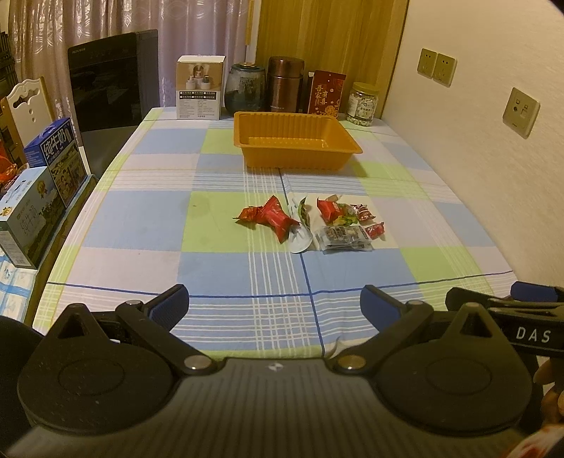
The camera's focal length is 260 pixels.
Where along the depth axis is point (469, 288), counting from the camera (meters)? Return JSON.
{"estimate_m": 0.357}
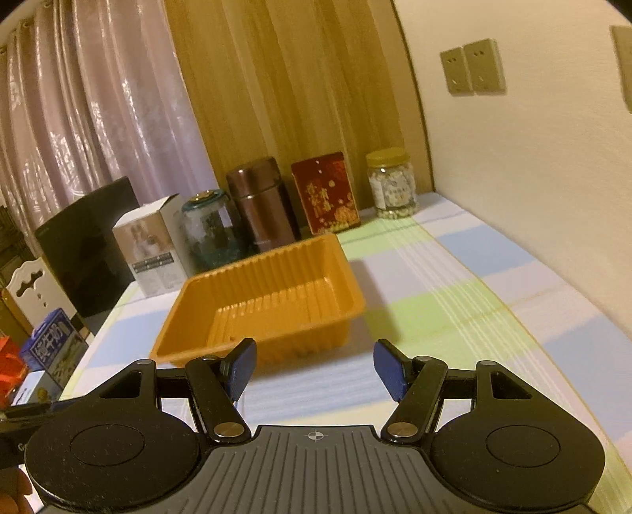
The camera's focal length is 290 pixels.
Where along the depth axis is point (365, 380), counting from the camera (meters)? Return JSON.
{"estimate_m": 0.299}
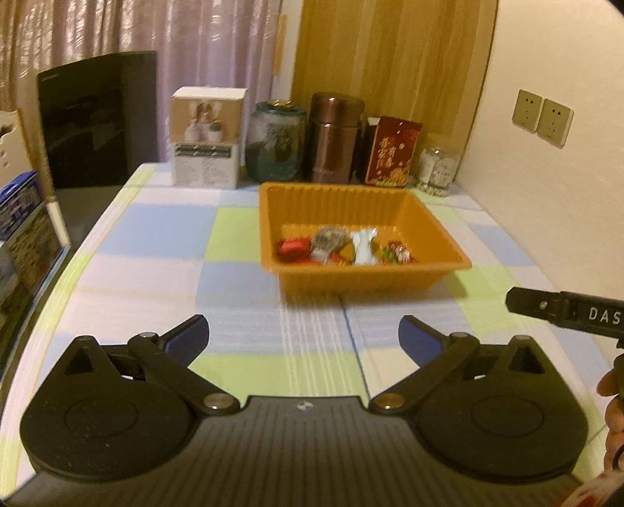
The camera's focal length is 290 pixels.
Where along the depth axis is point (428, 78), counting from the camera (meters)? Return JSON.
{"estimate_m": 0.584}
